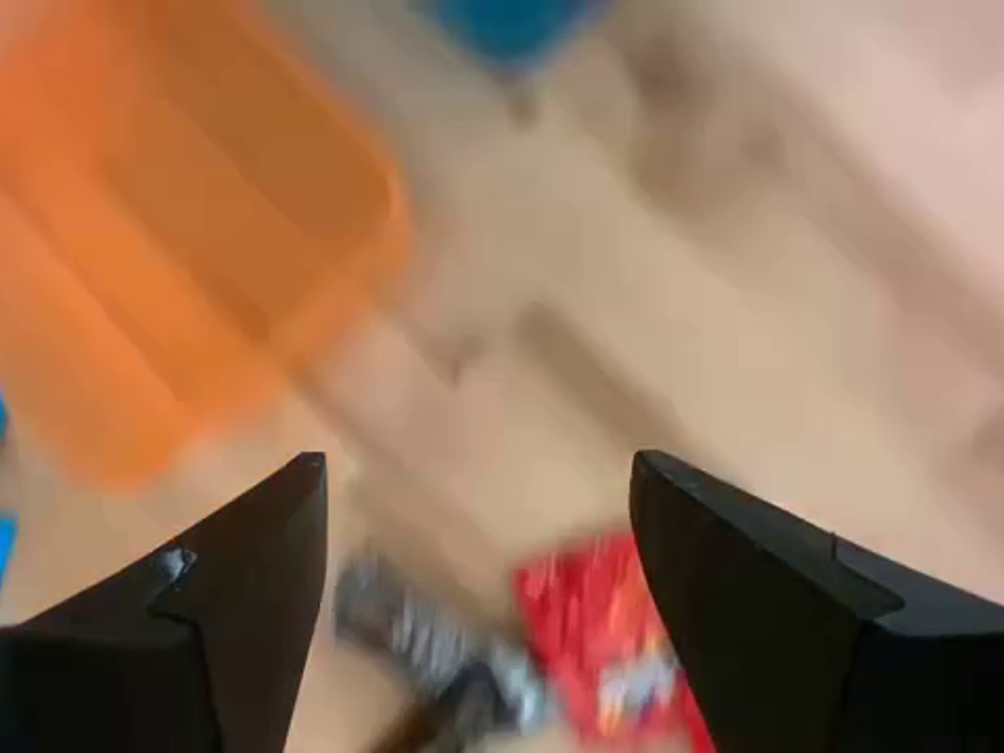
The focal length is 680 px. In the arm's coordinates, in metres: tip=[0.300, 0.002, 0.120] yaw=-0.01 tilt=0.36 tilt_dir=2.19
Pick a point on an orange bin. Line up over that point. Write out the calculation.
Orange bin: pixel (113, 180)
Going straight down, the gripper lands at: (549, 401)
Gap right in the image ≈ -0.162 m
Gap up in the image ≈ 0.079 m
Image right, in the arm's axes = (cos(yaw), sin(yaw)) = (cos(-0.01), sin(-0.01)) = (1.000, -0.010)
Image up, in the arm's axes = (-sin(yaw), cos(yaw)) = (0.010, 1.000)
Move = gap right × image right + gap up × image up = -0.162 × (1.000, -0.010) + 0.079 × (0.010, 1.000) = (-0.161, 0.081) m
Goal = tip + move = (0.300, 0.002) + (-0.161, 0.081) = (0.139, 0.083) m
Length of the move = √((-0.161)² + 0.081²) = 0.180 m
Lined up already (within 0.02 m)? 0.180 ≥ 0.02, so no
